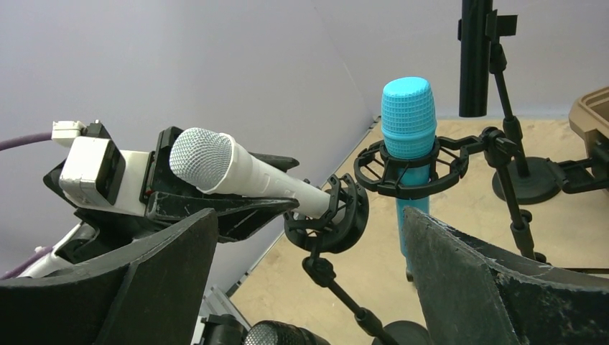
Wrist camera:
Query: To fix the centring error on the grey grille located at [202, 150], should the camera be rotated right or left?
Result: left
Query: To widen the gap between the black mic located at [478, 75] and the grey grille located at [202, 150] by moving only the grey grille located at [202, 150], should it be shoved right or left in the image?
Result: left
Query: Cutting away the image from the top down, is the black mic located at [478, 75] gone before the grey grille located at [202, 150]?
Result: yes
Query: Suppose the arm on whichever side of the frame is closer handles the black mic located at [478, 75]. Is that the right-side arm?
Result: yes
